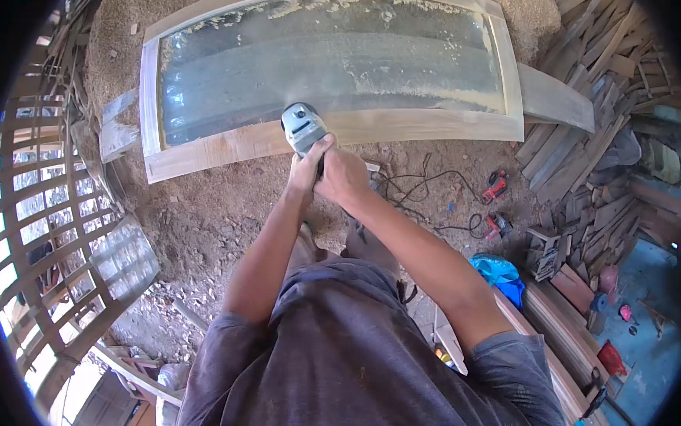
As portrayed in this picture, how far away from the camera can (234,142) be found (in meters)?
0.496

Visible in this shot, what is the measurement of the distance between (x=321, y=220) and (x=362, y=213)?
1029 millimetres

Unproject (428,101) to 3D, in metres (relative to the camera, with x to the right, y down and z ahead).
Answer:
(0.216, -0.279, 0.512)

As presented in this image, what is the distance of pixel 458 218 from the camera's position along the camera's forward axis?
147.5 centimetres

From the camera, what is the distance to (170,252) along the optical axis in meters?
1.276

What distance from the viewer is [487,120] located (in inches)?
20.73

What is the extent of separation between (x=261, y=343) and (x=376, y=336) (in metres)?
0.156

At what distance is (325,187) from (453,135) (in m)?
0.365

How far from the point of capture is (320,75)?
1.575 feet

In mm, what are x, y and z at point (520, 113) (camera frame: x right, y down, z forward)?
(547, -310, 516)

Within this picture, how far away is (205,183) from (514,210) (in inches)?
87.34

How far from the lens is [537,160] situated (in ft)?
4.481

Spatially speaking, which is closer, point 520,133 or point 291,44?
point 291,44

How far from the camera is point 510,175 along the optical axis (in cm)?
146.3

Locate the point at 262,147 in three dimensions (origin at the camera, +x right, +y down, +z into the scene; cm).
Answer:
(-17.9, -15.1, 50.7)

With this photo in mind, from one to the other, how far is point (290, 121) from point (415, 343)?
1.382 ft

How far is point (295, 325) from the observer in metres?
0.308

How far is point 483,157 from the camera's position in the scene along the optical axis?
4.544 feet

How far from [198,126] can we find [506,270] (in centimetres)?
182.9

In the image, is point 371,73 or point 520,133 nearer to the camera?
point 371,73
